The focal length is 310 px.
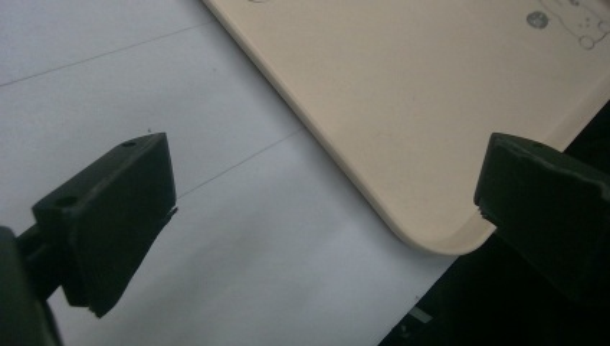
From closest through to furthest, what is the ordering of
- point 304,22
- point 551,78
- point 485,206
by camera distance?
point 485,206
point 304,22
point 551,78

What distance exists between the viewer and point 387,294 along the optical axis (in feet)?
0.512

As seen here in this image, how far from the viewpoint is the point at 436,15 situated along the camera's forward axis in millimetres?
243

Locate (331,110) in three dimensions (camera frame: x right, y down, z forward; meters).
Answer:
(0.016, -0.037, 0.186)

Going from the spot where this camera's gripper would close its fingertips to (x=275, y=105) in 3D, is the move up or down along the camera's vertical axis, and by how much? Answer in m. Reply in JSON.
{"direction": "up", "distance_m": 0.035}

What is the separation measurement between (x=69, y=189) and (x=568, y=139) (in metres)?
0.275

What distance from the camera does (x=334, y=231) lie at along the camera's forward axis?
0.536ft

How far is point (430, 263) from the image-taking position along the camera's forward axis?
0.168 m

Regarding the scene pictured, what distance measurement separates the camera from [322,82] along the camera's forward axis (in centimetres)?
19.2

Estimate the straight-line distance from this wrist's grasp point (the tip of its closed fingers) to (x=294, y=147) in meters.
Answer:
0.072

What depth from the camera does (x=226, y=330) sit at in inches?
5.31

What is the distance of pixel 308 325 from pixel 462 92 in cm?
18.0

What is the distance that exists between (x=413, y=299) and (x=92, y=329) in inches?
5.68

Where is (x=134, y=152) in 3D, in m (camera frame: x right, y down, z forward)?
(-0.040, -0.005, 0.074)

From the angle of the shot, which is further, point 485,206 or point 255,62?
point 255,62

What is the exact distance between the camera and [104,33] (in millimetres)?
178

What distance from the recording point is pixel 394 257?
165mm

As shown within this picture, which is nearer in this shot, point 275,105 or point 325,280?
point 325,280

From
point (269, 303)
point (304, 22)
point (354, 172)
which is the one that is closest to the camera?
point (269, 303)

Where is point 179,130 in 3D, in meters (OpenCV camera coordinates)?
(-0.067, -0.023, 0.166)

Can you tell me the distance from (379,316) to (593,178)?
115mm

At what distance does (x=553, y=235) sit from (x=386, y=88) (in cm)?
15.0

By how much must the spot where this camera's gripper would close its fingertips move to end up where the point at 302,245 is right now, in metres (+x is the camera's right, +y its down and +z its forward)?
(-0.006, 0.041, 0.049)

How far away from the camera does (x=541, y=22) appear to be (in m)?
0.278

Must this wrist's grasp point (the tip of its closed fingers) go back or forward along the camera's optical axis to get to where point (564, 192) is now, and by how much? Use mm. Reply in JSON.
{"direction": "back", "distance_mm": 43}

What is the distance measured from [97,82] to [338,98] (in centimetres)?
13.4

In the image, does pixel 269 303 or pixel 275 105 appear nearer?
pixel 269 303
